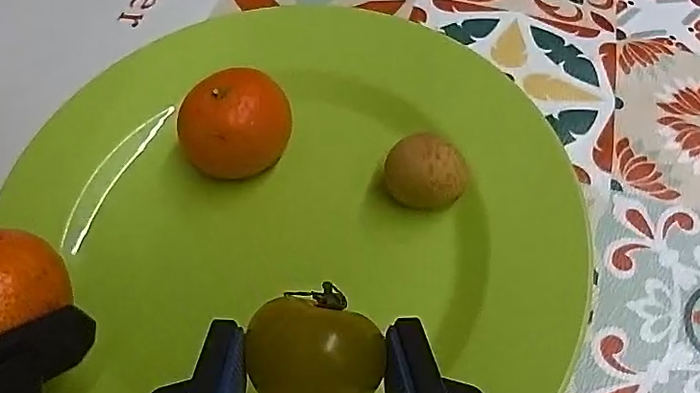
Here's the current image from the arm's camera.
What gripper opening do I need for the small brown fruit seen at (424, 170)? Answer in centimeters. About 2.8 cm
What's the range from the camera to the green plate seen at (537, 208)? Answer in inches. About 7.3 in
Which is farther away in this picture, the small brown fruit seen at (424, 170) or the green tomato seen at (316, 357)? The small brown fruit
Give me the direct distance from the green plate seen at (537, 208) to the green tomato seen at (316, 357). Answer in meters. About 0.110 m
